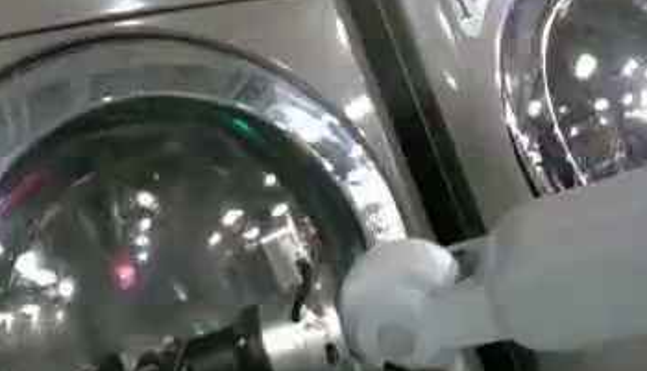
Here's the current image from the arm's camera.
Query: In this picture, how far from the camera is point [224, 54] in centimetres?
Result: 65.9
Query: At which pixel can you see a door, and how far away, in centimetres?
Result: [137, 263], 58.9 cm
